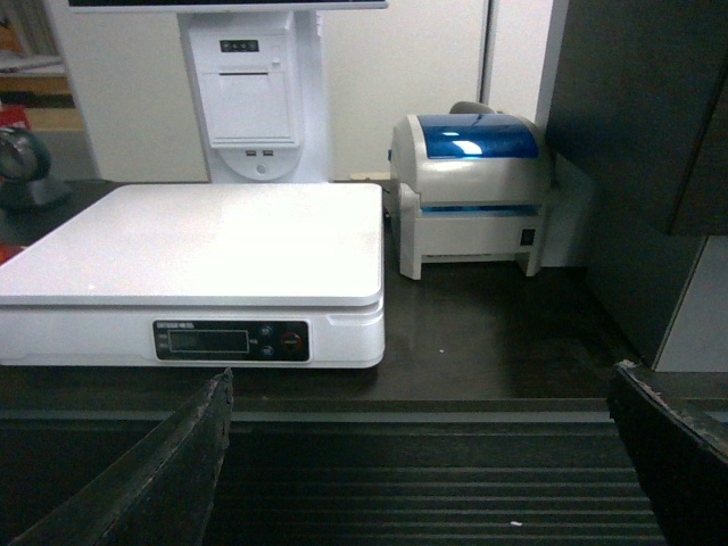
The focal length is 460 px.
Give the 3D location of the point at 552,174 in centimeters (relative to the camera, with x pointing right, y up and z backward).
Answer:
(20.4, 12.3, -51.4)

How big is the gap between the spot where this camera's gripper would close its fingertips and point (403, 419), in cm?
31.7

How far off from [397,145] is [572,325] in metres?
0.298

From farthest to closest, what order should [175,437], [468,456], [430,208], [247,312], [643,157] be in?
[430,208]
[468,456]
[247,312]
[643,157]
[175,437]

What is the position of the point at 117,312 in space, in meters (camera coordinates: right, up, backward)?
(-0.209, -0.024, -0.380)

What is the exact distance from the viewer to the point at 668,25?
0.297 m

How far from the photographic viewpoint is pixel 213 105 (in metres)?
0.599

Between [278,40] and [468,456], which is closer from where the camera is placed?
[468,456]

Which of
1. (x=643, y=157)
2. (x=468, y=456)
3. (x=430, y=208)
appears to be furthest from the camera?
(x=430, y=208)

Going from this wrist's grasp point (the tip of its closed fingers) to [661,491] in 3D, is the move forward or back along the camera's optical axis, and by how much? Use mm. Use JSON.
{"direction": "back", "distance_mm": 19}

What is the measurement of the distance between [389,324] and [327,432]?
0.447 feet

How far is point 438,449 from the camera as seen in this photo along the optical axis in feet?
1.367

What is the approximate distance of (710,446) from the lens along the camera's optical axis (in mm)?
74

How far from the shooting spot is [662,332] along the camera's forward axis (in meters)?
0.400

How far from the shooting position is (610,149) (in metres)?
0.377

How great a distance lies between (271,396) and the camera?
39.3 centimetres

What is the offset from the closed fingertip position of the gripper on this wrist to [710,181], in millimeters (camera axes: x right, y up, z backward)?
(200, 86, -179)

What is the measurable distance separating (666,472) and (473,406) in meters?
0.327

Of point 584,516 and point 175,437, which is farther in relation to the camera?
point 584,516

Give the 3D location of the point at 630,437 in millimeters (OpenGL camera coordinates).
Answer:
(51, -30, -90)

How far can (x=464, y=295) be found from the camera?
541mm

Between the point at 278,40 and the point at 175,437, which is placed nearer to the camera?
the point at 175,437

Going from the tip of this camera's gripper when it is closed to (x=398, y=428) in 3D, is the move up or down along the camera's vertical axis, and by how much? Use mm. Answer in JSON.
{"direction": "down", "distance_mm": 105}

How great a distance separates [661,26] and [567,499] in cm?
40.3

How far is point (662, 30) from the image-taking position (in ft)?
0.992

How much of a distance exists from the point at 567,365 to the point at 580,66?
28.5cm

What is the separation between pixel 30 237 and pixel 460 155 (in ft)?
2.107
